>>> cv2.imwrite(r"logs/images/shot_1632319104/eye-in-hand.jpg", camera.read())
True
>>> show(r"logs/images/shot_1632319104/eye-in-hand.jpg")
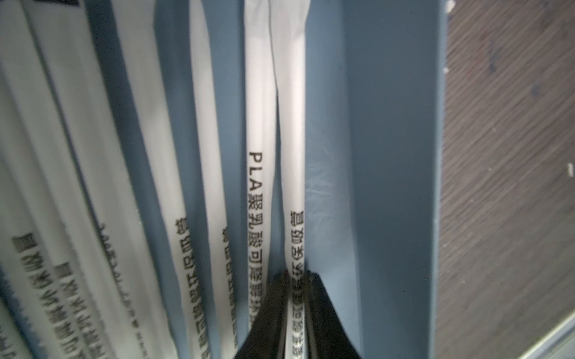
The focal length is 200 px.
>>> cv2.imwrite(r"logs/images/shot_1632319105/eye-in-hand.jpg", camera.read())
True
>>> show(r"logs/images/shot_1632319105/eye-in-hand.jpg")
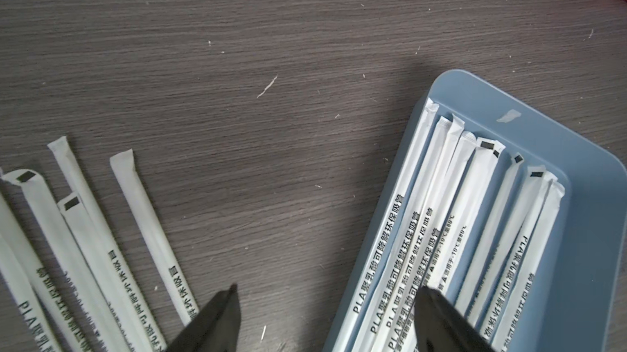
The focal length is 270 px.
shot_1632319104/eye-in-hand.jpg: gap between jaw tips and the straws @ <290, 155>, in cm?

roughly 6.0 centimeters

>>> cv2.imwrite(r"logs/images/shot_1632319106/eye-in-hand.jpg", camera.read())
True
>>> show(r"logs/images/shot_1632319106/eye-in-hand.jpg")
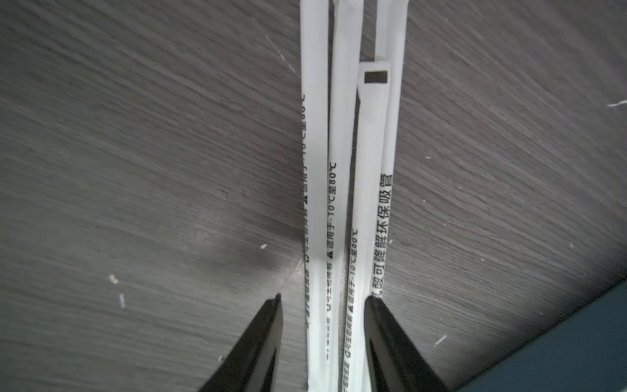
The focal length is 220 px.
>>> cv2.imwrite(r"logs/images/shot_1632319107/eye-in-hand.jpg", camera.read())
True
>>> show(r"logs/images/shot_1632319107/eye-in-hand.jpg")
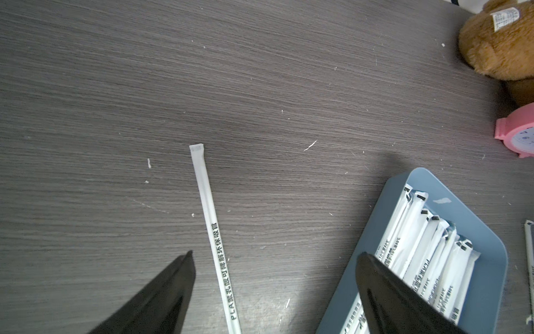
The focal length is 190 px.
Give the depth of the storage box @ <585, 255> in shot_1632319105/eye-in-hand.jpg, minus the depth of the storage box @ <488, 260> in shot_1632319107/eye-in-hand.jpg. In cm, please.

-3.6 centimeters

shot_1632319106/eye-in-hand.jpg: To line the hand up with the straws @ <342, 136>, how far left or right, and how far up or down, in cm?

right 1.1 centimeters, up 6.3 centimeters

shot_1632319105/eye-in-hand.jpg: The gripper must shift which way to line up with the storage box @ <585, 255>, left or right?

right

